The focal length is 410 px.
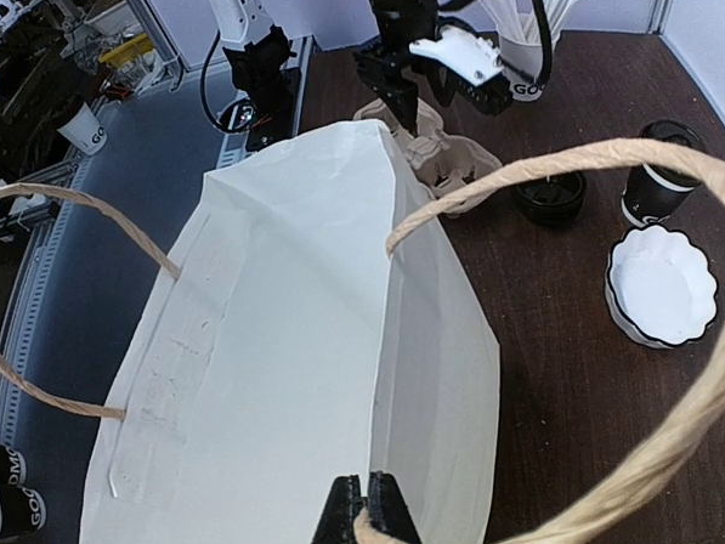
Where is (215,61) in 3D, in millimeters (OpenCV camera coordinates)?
(-304, -436, 740)

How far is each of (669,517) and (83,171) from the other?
3.465 feet

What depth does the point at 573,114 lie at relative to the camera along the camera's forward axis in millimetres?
516

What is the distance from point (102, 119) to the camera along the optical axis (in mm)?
759

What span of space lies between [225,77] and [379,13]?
20.04 inches

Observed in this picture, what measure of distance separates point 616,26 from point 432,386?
86.4 centimetres

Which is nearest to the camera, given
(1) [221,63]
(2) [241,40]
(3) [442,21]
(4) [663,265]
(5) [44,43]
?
(3) [442,21]

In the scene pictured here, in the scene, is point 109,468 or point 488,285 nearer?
point 109,468

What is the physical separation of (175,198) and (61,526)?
20.13 inches

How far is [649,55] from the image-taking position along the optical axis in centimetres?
55.5

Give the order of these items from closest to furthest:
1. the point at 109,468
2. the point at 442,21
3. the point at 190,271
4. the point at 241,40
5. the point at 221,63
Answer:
1. the point at 109,468
2. the point at 190,271
3. the point at 442,21
4. the point at 241,40
5. the point at 221,63

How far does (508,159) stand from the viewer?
0.498 m

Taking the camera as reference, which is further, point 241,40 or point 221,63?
point 221,63

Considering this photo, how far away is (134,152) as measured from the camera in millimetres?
662

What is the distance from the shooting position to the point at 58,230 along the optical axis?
2.044 ft

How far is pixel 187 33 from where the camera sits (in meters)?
0.684

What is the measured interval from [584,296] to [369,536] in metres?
0.412

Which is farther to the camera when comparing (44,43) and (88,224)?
(44,43)

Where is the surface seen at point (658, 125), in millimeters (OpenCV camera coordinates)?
(313, -155, 339)

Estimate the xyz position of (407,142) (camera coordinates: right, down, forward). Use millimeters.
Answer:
(55, -159, 488)

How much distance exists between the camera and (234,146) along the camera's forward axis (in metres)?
0.604

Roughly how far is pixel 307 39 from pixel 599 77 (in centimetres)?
54.0

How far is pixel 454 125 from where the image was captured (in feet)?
1.775
